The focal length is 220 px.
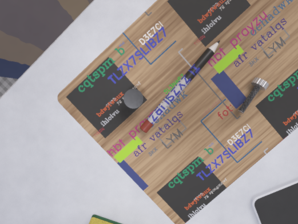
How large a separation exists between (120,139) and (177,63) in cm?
12.2

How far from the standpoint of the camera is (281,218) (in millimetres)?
297

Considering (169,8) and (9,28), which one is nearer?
(169,8)

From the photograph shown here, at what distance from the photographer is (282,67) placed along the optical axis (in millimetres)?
291

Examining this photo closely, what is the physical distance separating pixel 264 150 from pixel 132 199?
0.188 meters

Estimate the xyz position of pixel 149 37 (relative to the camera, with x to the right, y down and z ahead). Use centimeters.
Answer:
(0.1, -9.3, 28.3)

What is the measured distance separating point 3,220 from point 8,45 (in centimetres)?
75.2

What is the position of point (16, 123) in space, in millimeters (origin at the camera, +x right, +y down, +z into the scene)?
(-171, 15, 286)

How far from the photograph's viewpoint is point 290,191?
295 millimetres

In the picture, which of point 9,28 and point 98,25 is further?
point 9,28

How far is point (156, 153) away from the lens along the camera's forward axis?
0.294m

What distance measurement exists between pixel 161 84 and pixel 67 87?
4.69 inches

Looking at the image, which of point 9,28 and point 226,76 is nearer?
point 226,76

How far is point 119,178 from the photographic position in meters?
0.295

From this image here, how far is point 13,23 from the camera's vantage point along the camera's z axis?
2.546ft

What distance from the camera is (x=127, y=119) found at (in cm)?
28.9

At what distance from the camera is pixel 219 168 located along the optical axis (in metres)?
0.298
